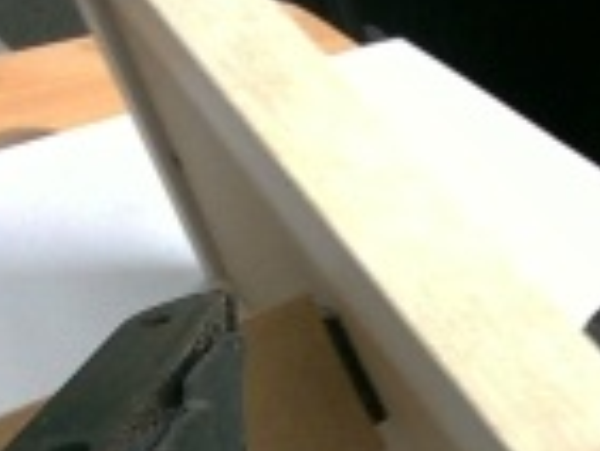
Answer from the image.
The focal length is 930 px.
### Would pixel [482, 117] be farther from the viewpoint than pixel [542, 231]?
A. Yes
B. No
A. Yes

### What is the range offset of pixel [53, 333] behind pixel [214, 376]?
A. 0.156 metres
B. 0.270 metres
B. 0.270 metres

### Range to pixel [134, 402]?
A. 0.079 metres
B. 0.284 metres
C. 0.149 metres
A. 0.079 metres

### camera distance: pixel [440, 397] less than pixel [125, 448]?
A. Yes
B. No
B. No

